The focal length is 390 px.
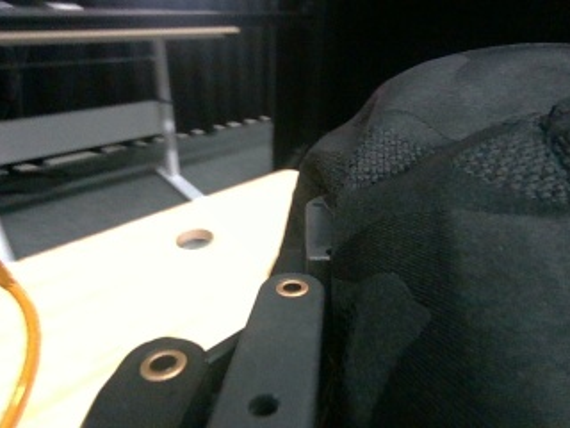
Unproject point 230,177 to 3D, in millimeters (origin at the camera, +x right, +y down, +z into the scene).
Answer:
(-281, -192, 2052)

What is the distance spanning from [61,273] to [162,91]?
1.441 metres

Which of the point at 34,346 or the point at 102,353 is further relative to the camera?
the point at 102,353

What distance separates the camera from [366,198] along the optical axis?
83 mm

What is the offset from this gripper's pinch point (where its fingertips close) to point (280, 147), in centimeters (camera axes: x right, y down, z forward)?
(-3.3, -29.6, 156.3)

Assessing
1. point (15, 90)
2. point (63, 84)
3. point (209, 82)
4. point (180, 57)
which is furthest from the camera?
point (209, 82)

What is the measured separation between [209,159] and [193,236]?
177.6 centimetres

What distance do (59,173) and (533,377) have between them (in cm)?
229.0

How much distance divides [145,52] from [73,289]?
182.0 centimetres

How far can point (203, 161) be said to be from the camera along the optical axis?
221.4 cm

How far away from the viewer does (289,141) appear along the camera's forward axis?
164.6 cm

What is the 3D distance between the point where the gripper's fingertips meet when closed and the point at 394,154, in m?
0.035

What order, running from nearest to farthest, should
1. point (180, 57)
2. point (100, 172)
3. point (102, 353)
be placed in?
1. point (102, 353)
2. point (100, 172)
3. point (180, 57)

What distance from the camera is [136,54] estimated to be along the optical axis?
1.926 meters

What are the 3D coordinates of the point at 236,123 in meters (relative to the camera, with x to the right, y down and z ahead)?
(-0.327, -0.609, 2.644)

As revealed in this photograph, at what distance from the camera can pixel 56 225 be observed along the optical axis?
161.2 cm

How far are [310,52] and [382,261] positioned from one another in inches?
54.66

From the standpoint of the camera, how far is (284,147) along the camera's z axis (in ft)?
5.475

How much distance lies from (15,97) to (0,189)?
430 mm

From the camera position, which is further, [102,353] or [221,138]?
[221,138]

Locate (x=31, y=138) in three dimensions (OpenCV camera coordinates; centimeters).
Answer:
(-97.7, -29.3, 154.1)

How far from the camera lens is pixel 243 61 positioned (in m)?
2.471

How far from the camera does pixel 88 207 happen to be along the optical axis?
5.729 feet

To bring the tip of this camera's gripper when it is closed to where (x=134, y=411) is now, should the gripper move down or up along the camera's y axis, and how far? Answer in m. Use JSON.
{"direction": "down", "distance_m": 0.020}

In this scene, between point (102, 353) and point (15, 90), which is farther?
point (15, 90)

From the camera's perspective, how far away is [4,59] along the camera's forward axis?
5.208 feet

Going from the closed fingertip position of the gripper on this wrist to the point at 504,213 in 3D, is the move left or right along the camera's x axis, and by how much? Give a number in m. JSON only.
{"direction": "right", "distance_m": 0.021}
